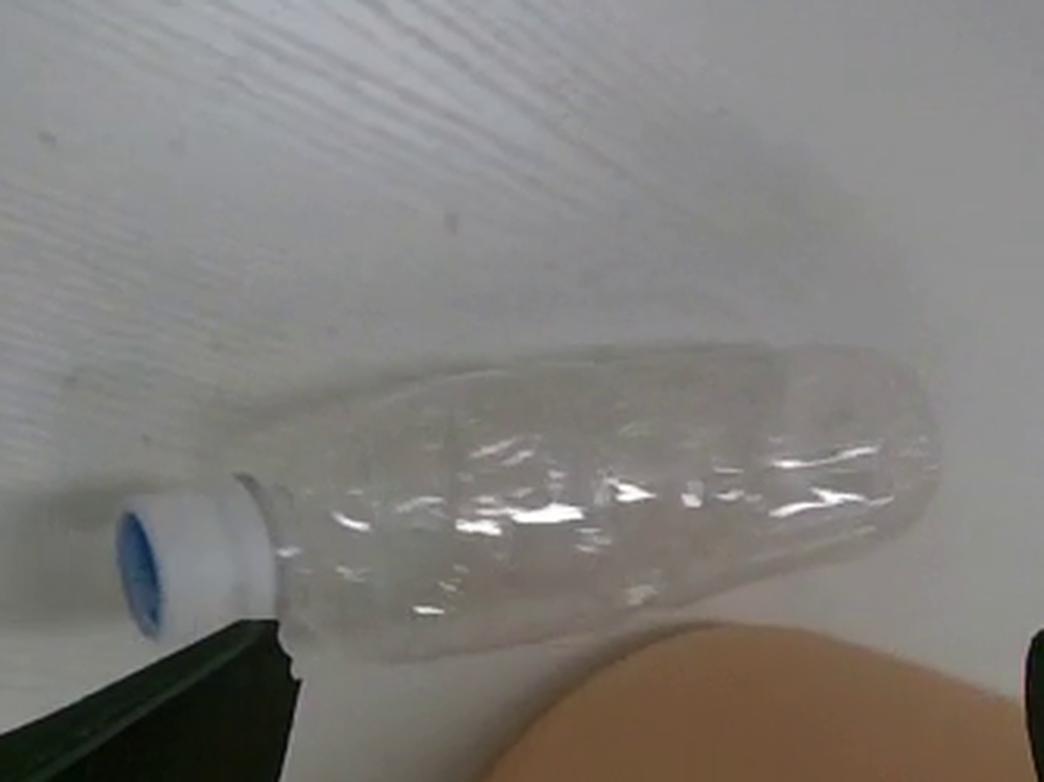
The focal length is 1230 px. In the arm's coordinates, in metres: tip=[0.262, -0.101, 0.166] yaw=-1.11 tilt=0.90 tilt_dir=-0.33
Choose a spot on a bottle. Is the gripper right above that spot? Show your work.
Bottle: at (523, 502)
Where the gripper would land: (183, 422)
Offset right in the image ≈ 0.085 m
Offset up in the image ≈ -0.036 m
Image right, in the arm's axes = (cos(yaw), sin(yaw)) = (cos(-1.11), sin(-1.11)) = (0.445, -0.896)
Image up, in the arm's axes = (-sin(yaw), cos(yaw)) = (0.896, 0.445)
Move = offset right × image right + offset up × image up = 0.085 × (0.445, -0.896) + (-0.036) × (0.896, 0.445) = (0.006, -0.092) m
New position = tip + move = (0.262, -0.101) + (0.006, -0.092) = (0.268, -0.193) m
Distance to move = √(0.006² + (-0.092)²) = 0.092 m
Lined up (within 0.02 m)? 0.092 ≥ 0.02, so no
